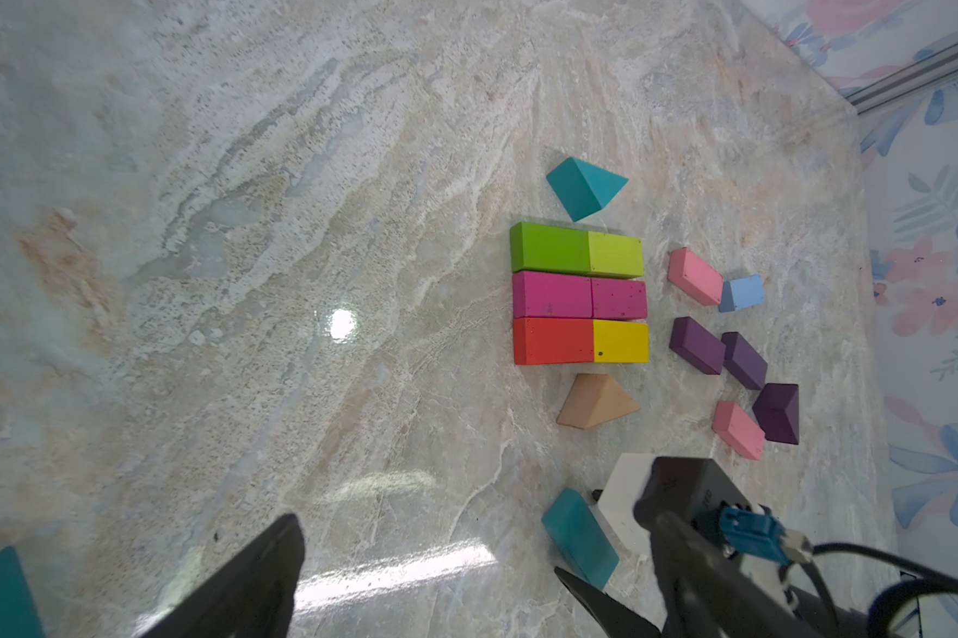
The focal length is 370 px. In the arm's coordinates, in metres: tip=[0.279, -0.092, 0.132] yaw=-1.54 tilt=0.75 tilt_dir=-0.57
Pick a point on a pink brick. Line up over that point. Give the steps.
Pink brick: at (692, 273)
Going straight down, the gripper lands at: (376, 446)
Gap right in the picture ~ 0.274 m
Gap up in the picture ~ 0.120 m
Picture right, in the arm's axes = (cos(yaw), sin(yaw)) = (cos(-1.54), sin(-1.54)) = (0.031, -1.000)
Picture up, in the arm's axes = (-sin(yaw), cos(yaw)) = (1.000, 0.031)
Move = gap right * picture right + gap up * picture up = 0.274 * (0.031, -1.000) + 0.120 * (1.000, 0.031) = (0.128, -0.270) m
Target = tip + move = (0.279, -0.092) + (0.128, -0.270) = (0.407, -0.362) m
Length of the move = sqrt(0.128**2 + (-0.270)**2) = 0.299 m
Lined up already (within 0.02 m)? 0.299 >= 0.02, so no
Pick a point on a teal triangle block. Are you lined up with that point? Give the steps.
Teal triangle block: at (605, 182)
Going straight down, the gripper lands at: (376, 446)
Gap right in the picture ~ 0.149 m
Gap up in the picture ~ 0.163 m
Picture right, in the arm's axes = (cos(yaw), sin(yaw)) = (cos(-1.54), sin(-1.54)) = (0.031, -1.000)
Picture up, in the arm's axes = (-sin(yaw), cos(yaw)) = (1.000, 0.031)
Move = gap right * picture right + gap up * picture up = 0.149 * (0.031, -1.000) + 0.163 * (1.000, 0.031) = (0.168, -0.144) m
Target = tip + move = (0.279, -0.092) + (0.168, -0.144) = (0.447, -0.236) m
Length of the move = sqrt(0.168**2 + (-0.144)**2) = 0.221 m
Lined up (within 0.02 m)? 0.221 >= 0.02, so no
